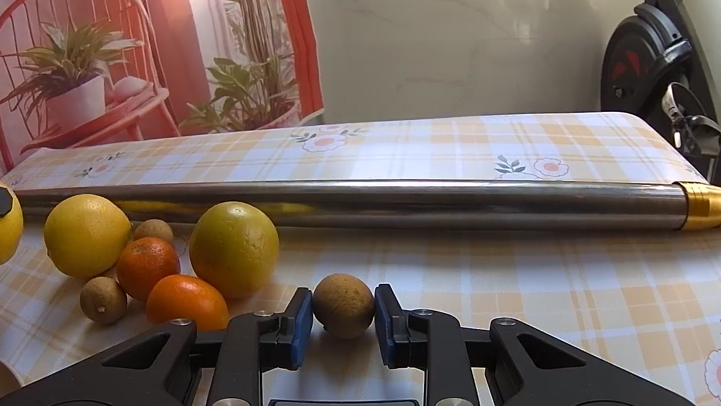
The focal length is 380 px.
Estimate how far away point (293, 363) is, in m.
0.095
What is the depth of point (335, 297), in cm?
13.2
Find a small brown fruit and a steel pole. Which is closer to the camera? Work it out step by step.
Small brown fruit: at (343, 306), depth ≈ 13.1 cm
Steel pole: at (361, 203), depth ≈ 20.4 cm
Depths: 13.1 < 20.4
Closer to the camera: small brown fruit
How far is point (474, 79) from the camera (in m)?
1.182
